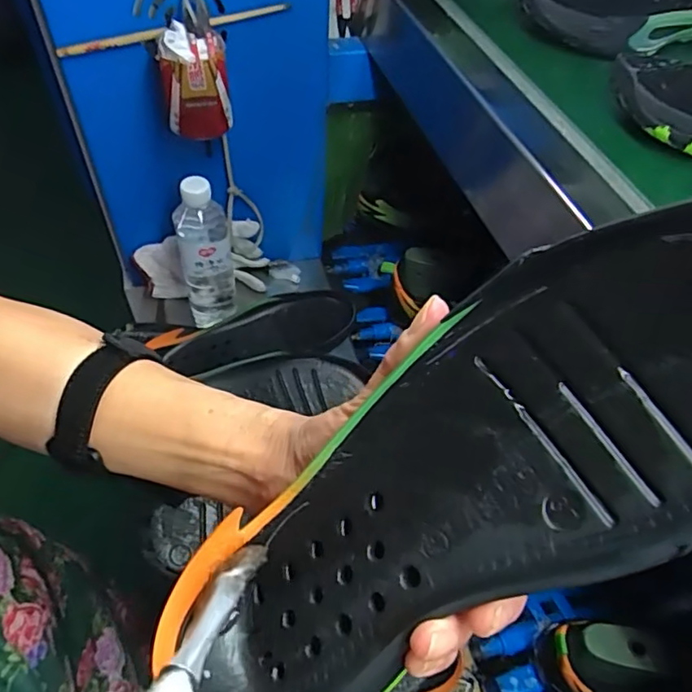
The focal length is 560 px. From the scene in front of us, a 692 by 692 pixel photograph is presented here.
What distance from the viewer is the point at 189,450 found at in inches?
11.18

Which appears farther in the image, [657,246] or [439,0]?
[439,0]

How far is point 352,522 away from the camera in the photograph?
226mm

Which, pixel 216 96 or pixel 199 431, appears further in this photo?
pixel 216 96

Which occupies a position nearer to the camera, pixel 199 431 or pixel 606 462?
pixel 606 462

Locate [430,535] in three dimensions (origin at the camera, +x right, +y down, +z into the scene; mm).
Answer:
(30, 68, 204)

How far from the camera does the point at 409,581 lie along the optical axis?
20.3 cm

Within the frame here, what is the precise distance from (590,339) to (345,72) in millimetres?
567

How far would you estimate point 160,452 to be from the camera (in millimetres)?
288

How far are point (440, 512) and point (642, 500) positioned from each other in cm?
6.7

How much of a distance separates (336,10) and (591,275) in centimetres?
57.8

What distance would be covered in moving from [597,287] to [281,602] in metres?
0.18

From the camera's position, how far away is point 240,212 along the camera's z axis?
0.75 m

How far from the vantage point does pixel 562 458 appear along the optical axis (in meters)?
0.18

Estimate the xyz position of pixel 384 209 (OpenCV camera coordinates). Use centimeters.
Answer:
(6.2, -21.8, 90.3)

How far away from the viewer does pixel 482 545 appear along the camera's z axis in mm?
191

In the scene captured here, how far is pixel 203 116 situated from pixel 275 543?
18.66 inches

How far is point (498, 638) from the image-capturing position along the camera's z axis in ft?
1.87

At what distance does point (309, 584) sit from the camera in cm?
23.2

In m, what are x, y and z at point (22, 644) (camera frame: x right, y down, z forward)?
(-0.182, 0.167, 0.317)

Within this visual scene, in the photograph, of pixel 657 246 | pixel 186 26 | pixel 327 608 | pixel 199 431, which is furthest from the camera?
pixel 186 26

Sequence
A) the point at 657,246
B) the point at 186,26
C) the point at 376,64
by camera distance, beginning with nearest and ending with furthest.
the point at 657,246, the point at 186,26, the point at 376,64

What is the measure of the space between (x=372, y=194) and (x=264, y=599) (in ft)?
2.44
